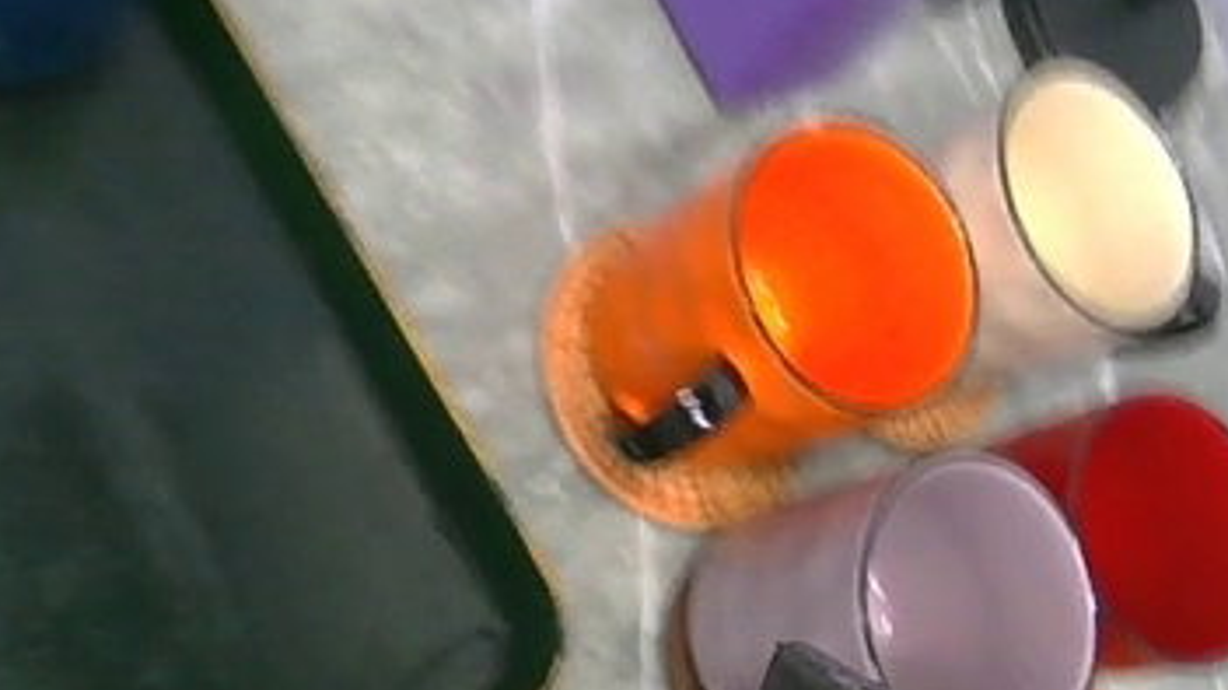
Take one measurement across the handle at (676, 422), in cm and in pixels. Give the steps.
Physical size ≈ 3.7 cm
Endpoints: (624, 454), (744, 383)
Apparent size = sqrt((744 - 624)^2 + (454 - 383)^2) = 139 px
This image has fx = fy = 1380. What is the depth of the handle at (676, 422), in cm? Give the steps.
Depth = focal length * physical size / apparent size = 1380 * 3.7 / 139 = 36.7 cm
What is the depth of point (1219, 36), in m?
0.640
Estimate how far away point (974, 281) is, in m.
0.400
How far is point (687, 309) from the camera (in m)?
0.386
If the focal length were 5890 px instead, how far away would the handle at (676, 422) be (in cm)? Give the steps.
Depth = focal length * physical size / apparent size = 5890 * 3.7 / 139 = 156.8 cm
